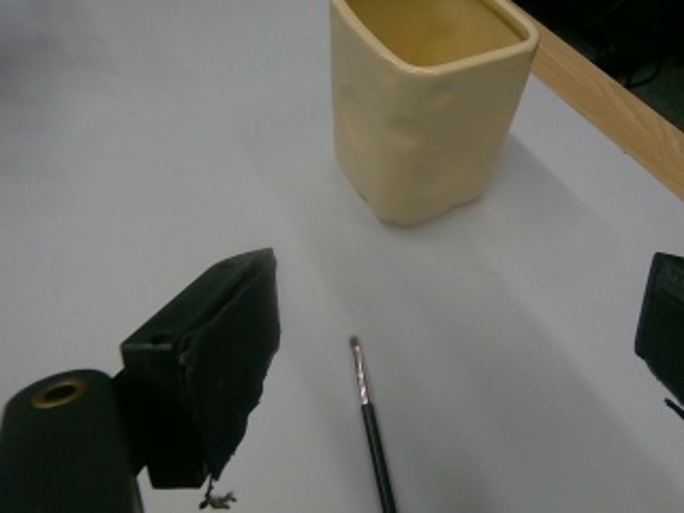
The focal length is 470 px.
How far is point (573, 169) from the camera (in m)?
0.332
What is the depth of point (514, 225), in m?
0.297
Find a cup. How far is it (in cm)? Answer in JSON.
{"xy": [439, 75], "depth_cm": 19.5}
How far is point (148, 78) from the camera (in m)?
0.337
